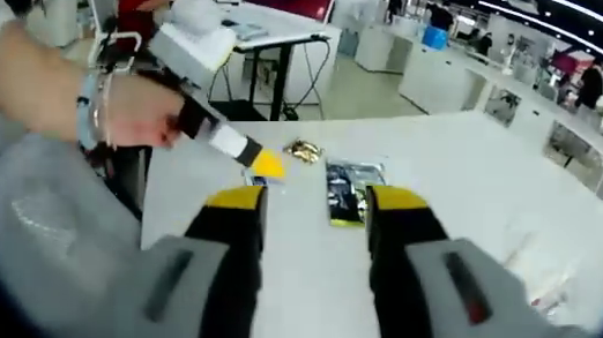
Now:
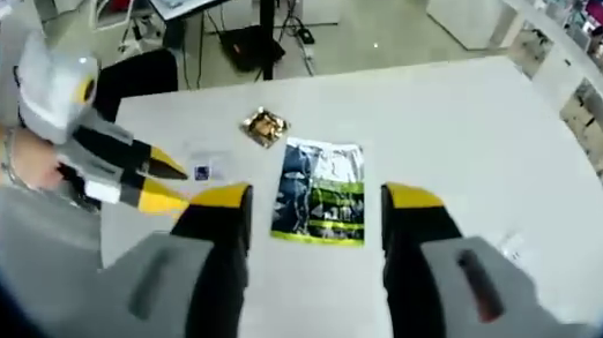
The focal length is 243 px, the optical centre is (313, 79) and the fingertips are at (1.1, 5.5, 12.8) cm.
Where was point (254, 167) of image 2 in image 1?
[302, 177]
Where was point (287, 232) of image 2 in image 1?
[342, 219]
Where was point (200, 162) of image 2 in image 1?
[255, 173]
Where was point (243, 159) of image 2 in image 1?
[291, 172]
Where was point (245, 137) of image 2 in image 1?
[290, 157]
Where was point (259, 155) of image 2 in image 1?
[304, 169]
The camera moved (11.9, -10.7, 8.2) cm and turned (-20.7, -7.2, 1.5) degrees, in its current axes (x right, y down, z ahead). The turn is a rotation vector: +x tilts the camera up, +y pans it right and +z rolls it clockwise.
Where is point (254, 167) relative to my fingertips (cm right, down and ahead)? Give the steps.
Same point in image 1: (302, 177)
Lens distortion: small
Corrected for the turn = (302, 177) rotated by (20.7, 7.2, -1.5) degrees = (334, 84)
Disparity in y = 84 - 167 = -83 px
Pixels from centre = 84 - 79 = 5 px
Depth = (focal length × move down - pixels from centre × move ahead) / disparity = (243 × (-10.7) - 5 × 8.2) / (-83) = (-2600.1 - 41) / (-83) = -2641.1 / (-83) = 31.8 cm
Right of the camera ≈ -8.2 cm
Down from the camera ≈ 12.5 cm
From the fingertips = (right, down, depth) - fingertips = (-8.2, 12.5, 31.8) - (1.1, 5.5, 12.8) = (-9.3, 7.0, 19.0) cm
Between the fingers? no
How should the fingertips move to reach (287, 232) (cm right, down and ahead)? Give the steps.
Same point in image 1: (342, 219)
Lens distortion: large, but it mostly cancels out here
Corrected for the turn = (342, 219) rotated by (20.7, 7.2, -1.5) degrees = (371, 119)
Disparity in y = 119 - 232 = -113 px
Pixels from centre = 119 - 79 = 40 px
Depth = (focal length × move down - pixels from centre × move ahead) / disparity = (243 × (-10.7) - 40 × 8.2) / (-113) = (-2600.1 - 328) / (-113) = -2928.1 / (-113) = 25.9 cm
Right of the camera ≈ -3.3 cm
Down from the camera ≈ 19.2 cm
From the fingertips = (right, down, depth) - fingertips = (-3.3, 19.2, 25.9) - (1.1, 5.5, 12.8) = (-4.4, 13.7, 13.1) cm
Between the fingers? no
